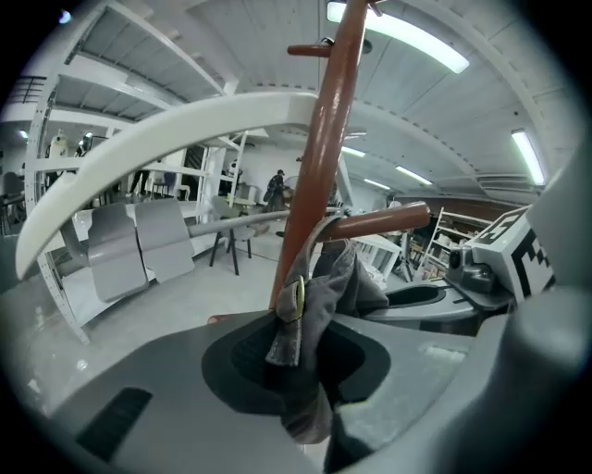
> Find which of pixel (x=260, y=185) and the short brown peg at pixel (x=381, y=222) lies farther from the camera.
Pixel (x=260, y=185)
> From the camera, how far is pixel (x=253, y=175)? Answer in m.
4.923 meters
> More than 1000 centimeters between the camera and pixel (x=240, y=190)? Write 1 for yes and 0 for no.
0
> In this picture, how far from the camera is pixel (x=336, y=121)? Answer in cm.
9.7 centimeters
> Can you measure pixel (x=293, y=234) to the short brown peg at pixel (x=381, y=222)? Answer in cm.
7.5 centimeters
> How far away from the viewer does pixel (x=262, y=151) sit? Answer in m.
4.621 meters
